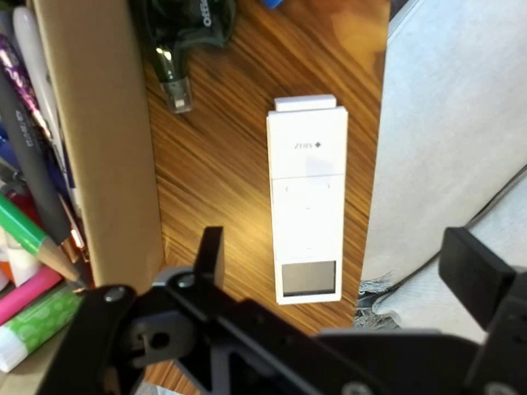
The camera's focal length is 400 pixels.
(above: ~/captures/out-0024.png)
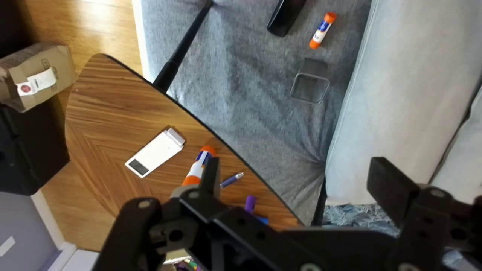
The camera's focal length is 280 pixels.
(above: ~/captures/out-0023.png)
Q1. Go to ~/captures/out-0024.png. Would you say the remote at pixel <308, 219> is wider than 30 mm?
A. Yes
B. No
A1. A

